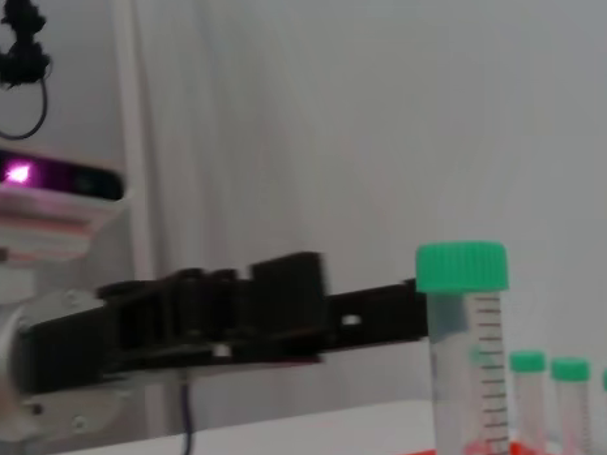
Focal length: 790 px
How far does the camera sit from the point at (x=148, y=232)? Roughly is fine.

1394 millimeters

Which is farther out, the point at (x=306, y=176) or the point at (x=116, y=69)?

The point at (x=116, y=69)

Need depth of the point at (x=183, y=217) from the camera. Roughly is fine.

1354 millimeters

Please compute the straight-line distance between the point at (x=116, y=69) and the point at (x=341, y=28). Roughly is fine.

584 millimeters

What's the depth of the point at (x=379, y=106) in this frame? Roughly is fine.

910 millimeters

